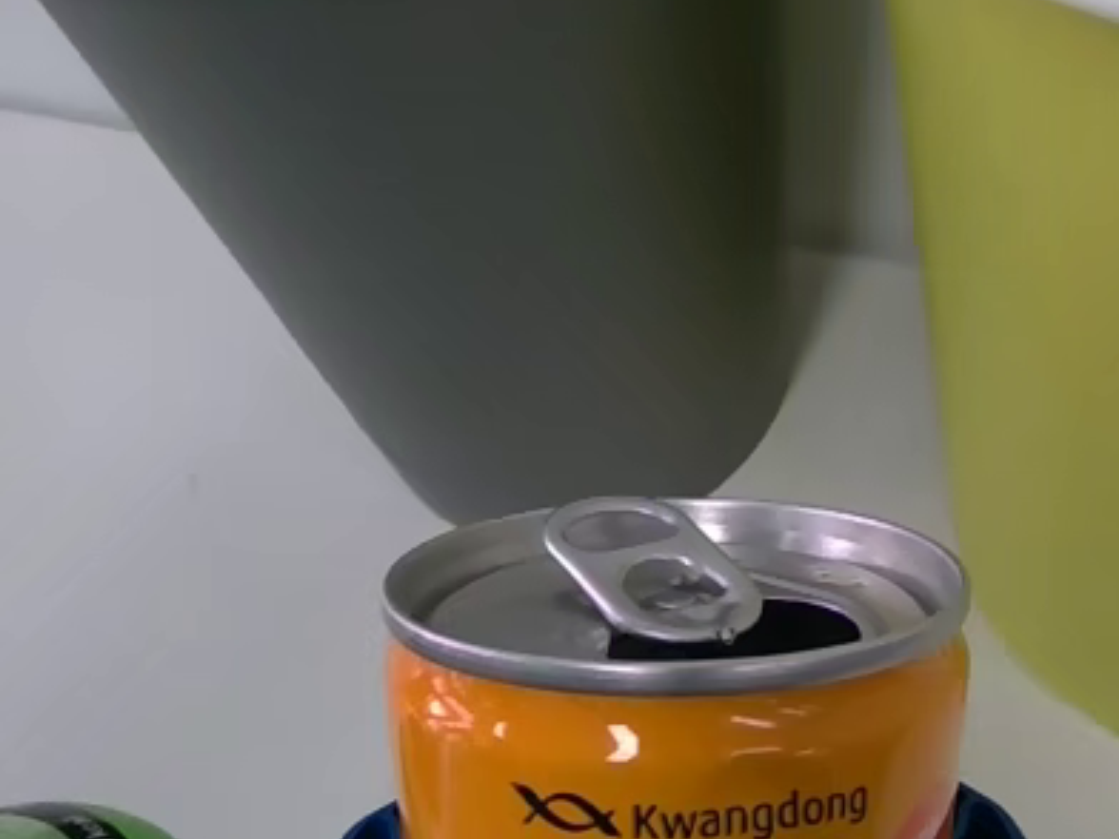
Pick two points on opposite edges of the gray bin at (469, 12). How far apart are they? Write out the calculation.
Physical size ≈ 16.4 cm
Opposite edges: (81, 52), (772, 52)
Apparent size = 772 − 81 = 691 px
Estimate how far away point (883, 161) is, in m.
0.408
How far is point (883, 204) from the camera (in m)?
0.426
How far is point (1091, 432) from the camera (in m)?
0.224
